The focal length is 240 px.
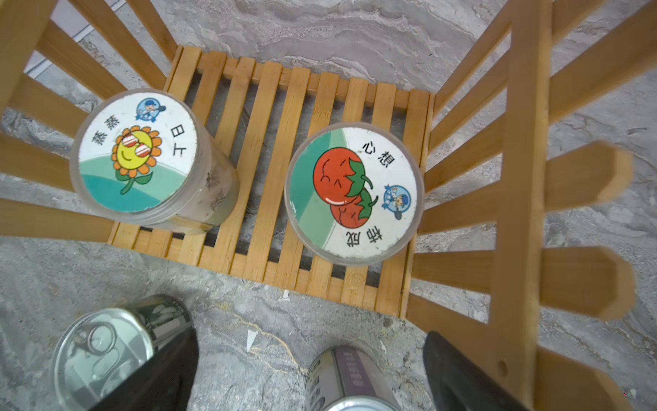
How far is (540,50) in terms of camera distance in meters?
0.13

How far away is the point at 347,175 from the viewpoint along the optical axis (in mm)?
149

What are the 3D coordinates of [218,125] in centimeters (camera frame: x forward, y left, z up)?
(24.1, 11.4, 7.6)

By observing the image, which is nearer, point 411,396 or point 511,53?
point 511,53

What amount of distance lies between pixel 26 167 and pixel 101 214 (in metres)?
0.06

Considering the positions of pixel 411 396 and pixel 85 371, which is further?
pixel 411 396

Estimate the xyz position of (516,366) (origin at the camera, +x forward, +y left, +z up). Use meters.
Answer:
(0.101, -0.073, -0.059)

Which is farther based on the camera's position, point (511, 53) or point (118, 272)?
point (118, 272)

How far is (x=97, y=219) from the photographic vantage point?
200 mm

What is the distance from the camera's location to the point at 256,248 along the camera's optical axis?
0.22 m

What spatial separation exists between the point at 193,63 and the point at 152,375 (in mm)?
285

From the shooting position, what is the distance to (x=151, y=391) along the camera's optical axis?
61 mm

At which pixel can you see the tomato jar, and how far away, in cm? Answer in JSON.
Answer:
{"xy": [354, 192], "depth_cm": 14.7}

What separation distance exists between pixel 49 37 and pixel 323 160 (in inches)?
7.15

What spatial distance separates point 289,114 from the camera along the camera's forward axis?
248 millimetres

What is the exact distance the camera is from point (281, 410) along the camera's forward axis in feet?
0.71

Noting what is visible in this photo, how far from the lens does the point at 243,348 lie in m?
0.23

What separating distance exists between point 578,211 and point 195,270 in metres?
0.40
